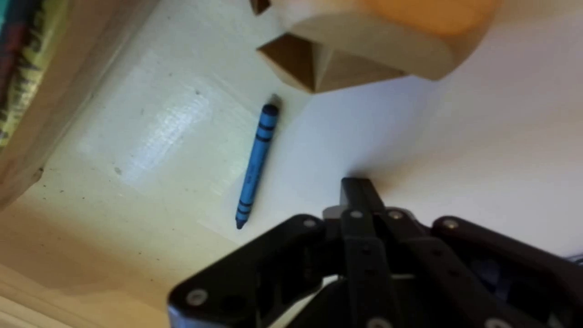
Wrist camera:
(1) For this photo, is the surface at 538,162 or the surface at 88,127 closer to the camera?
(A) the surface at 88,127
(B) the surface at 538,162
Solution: (B) the surface at 538,162
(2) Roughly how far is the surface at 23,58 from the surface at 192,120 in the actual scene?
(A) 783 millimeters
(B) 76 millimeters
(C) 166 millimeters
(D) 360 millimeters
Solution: (B) 76 millimeters
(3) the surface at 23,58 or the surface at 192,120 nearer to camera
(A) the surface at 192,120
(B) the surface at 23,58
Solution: (B) the surface at 23,58
